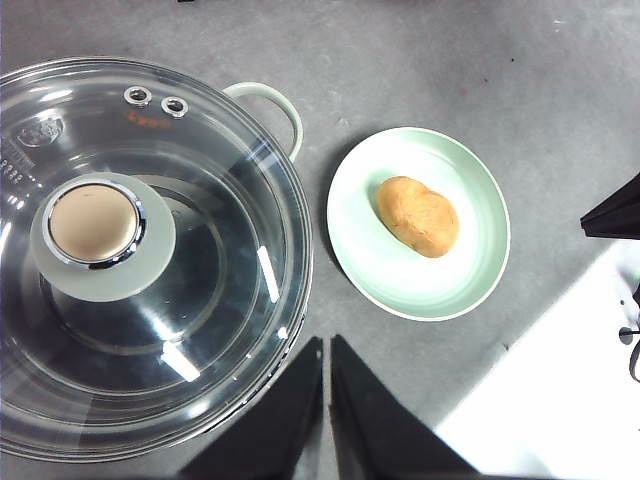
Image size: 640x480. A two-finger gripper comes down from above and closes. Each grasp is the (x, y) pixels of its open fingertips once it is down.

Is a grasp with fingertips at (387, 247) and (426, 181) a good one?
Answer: Yes

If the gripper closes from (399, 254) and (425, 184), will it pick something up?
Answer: Yes

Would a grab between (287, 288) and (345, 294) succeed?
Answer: No

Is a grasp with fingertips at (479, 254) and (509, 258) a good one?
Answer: Yes

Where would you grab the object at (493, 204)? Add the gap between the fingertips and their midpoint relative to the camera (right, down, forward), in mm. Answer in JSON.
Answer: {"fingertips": [[476, 225], [513, 214]], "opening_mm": 51, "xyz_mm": [182, -22, 512]}

